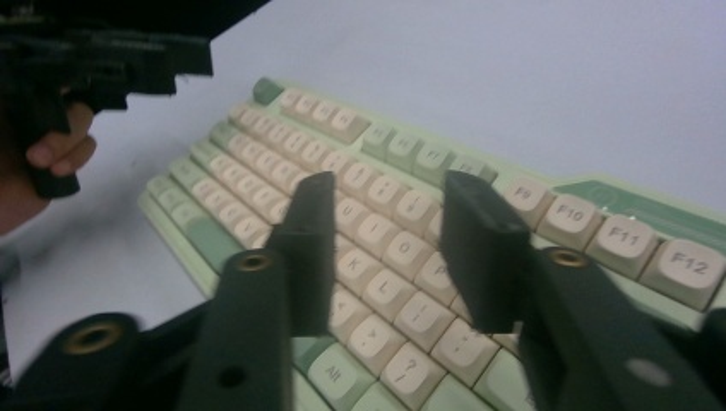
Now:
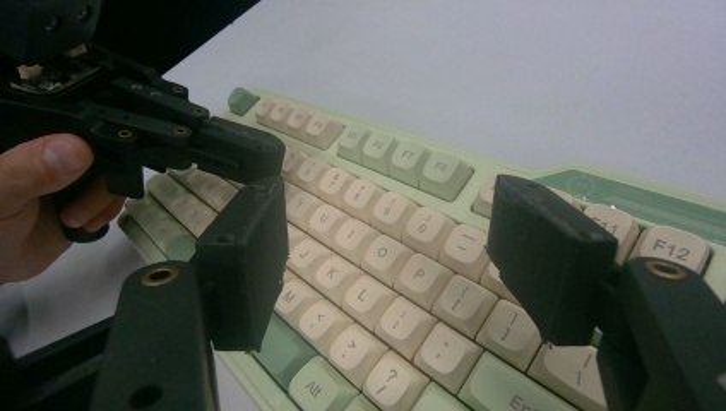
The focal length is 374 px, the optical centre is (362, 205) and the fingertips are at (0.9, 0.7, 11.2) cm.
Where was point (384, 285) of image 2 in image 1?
[404, 279]
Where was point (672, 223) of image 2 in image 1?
[691, 238]
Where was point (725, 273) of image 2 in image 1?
out of view
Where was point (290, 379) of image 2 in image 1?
[310, 363]
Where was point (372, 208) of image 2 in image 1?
[396, 204]
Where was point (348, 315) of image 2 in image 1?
[367, 306]
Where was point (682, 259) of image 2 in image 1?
[700, 272]
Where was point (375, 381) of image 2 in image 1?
[394, 369]
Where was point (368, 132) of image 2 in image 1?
[395, 130]
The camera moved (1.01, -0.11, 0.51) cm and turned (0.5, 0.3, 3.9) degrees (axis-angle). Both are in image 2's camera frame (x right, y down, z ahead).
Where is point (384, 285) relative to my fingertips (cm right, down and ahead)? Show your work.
In image 1: (404, 279)
Lens distortion: small
Without the rotation = (404, 279) rotated by (-0.5, -0.3, -3.9) degrees = (407, 279)
Parallax in x = 407 - 384 = 23 px
Pixels from centre = 407 - 362 = 45 px
Depth = (focal length * move right - pixels from centre * move ahead) / parallax = (374 * 1.01 - 45 * 0.51) / 23 = (377.74 - 22.95) / 23 = 354.79 / 23 = 15.4 cm
Right of the camera = (x - centre x) * depth / focal length = (384 - 362) * 15.4 / 374 = 0.9 cm
Down from the camera = (y - centre y) * depth / focal length = (285 - 205) * 15.4 / 374 = 3.3 cm
Offset = (right, down, depth) - fingertips = (0.9, 3.3, 15.4) - (0.9, 0.7, 11.2) = (0.0, 2.6, 4.2) cm
If I closed now, would that point be between the fingertips? no
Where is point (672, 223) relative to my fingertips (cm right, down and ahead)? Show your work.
In image 1: (691, 238)
Lens distortion: small
Without the rotation = (691, 238) rotated by (-0.5, -0.3, -3.9) degrees = (689, 219)
Parallax in x = 689 - 672 = 17 px
Pixels from centre = 689 - 362 = 327 px
Depth = (focal length * move right - pixels from centre * move ahead) / parallax = (374 * 1.01 - 327 * 0.51) / 17 = (377.74 - 166.77) / 17 = 210.97 / 17 = 12.4 cm
Right of the camera = (x - centre x) * depth / focal length = (672 - 362) * 12.4 / 374 = 10.3 cm
Down from the camera = (y - centre y) * depth / focal length = (223 - 205) * 12.4 / 374 = 0.6 cm
Offset = (right, down, depth) - fingertips = (10.3, 0.6, 12.4) - (0.9, 0.7, 11.2) = (9.4, -0.1, 1.2) cm
If I closed now, would that point be between the fingertips? no
